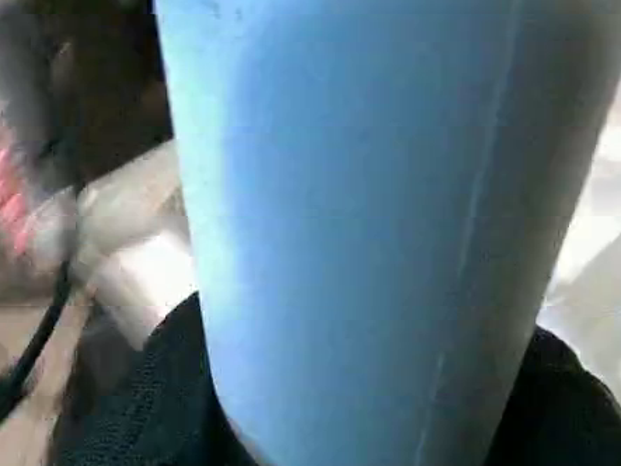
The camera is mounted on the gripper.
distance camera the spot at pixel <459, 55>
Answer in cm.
Close to 4.5 cm.
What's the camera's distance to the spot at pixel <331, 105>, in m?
That's 0.049 m.
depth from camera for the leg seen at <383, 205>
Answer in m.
I'd estimate 0.052 m.
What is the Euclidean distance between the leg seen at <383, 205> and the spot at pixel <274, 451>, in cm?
About 3.8 cm.
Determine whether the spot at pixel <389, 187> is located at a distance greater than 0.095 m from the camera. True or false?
false
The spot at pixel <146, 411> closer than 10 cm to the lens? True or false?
true
